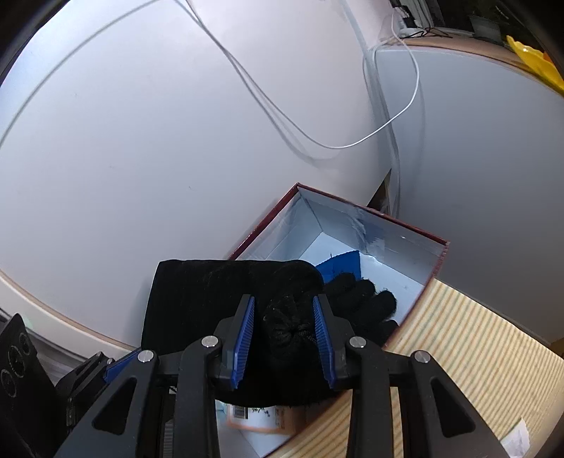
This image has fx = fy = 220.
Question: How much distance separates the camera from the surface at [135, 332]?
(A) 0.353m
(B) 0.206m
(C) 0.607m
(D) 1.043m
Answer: B

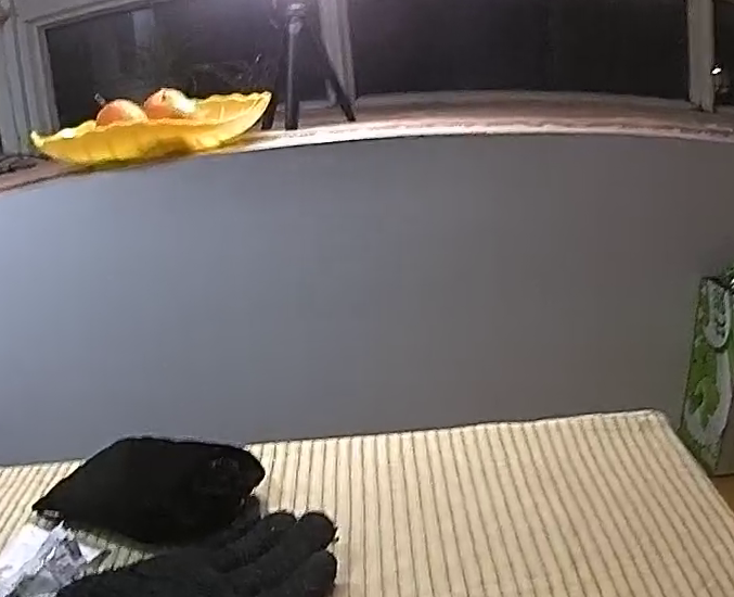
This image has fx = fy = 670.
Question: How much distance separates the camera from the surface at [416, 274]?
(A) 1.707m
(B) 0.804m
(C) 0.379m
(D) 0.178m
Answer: B

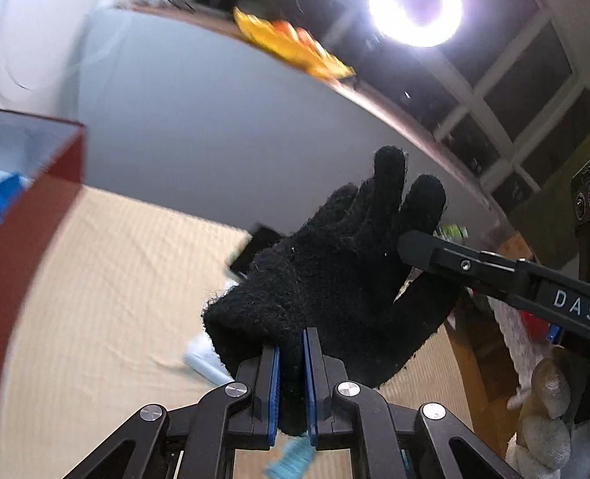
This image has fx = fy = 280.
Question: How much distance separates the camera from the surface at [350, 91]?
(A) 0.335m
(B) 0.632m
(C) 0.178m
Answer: B

